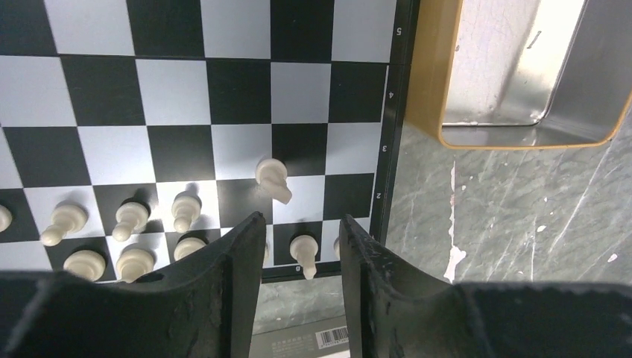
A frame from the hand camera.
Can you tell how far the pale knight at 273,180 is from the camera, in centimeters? approx. 17.3 cm
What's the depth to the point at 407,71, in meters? approx. 0.178 m
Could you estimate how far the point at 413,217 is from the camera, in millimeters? approx. 240 mm
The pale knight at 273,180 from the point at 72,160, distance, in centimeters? approx. 10.2 cm
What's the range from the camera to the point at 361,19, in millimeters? approx. 162 mm
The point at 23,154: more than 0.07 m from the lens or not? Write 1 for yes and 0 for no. 1
